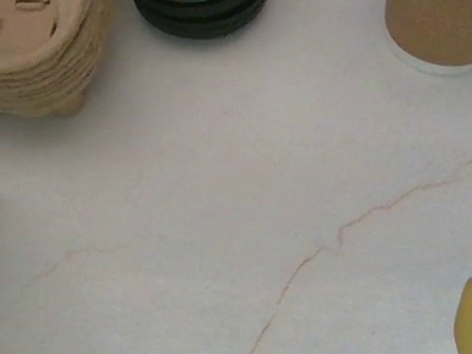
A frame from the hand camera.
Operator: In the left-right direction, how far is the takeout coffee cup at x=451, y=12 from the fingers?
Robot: Should be 131 mm to the right.
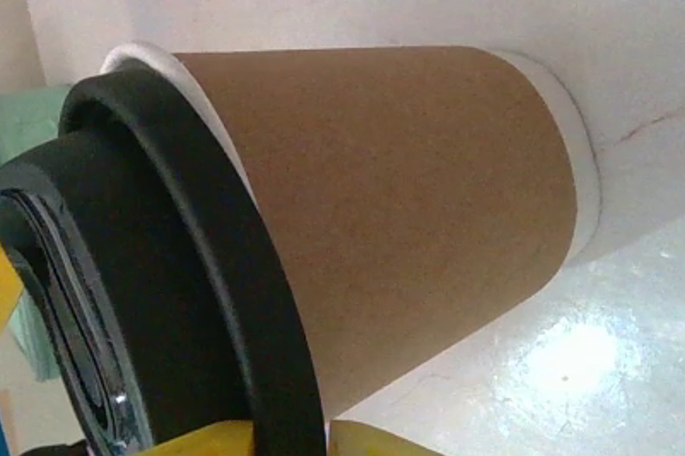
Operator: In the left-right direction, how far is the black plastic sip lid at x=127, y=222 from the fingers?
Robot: Should be 23 mm to the left.
